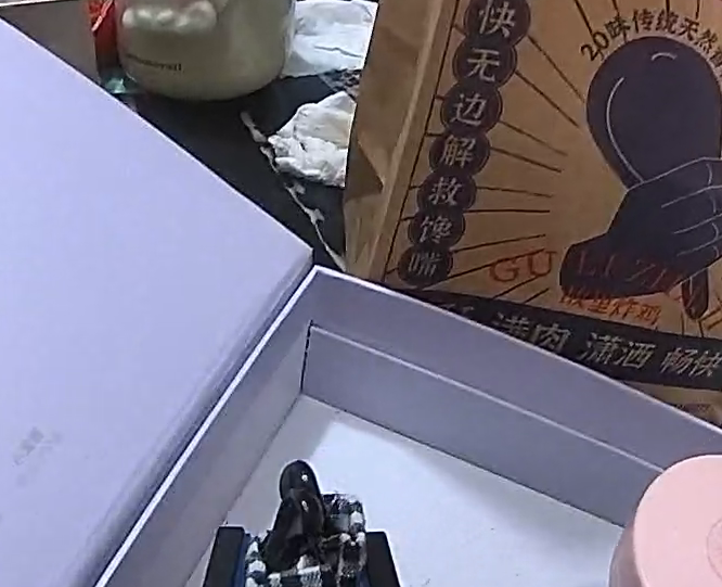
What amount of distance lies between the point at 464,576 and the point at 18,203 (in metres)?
0.15

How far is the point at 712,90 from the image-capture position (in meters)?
0.14

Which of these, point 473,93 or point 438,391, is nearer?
point 473,93

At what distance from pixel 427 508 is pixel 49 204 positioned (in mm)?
136

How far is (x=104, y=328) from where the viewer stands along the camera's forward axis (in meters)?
0.14

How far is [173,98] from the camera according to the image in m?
0.34

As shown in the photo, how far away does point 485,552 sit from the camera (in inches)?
7.27

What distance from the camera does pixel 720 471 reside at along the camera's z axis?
12.0 centimetres

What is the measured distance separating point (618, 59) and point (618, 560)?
0.356ft

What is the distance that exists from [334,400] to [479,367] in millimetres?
52

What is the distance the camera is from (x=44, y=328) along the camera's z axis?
0.13 m

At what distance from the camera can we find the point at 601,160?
158 mm

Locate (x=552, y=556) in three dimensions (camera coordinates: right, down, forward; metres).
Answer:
(0.060, 0.078, 0.187)

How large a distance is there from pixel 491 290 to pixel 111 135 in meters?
0.11

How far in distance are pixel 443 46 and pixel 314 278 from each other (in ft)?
0.24

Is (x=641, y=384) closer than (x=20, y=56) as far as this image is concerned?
No

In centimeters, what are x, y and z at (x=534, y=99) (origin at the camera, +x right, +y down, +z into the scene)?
(4.1, -4.6, 14.8)

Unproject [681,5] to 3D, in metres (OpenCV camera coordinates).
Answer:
(0.073, -0.067, 0.129)

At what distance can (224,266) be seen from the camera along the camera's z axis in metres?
0.16

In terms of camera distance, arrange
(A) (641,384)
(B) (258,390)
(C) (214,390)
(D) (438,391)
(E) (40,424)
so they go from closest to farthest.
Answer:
(E) (40,424) < (C) (214,390) < (B) (258,390) < (D) (438,391) < (A) (641,384)

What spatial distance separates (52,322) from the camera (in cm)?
12.9

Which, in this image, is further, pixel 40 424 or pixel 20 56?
pixel 20 56

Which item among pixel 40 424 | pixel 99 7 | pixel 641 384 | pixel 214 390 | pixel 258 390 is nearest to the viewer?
pixel 40 424
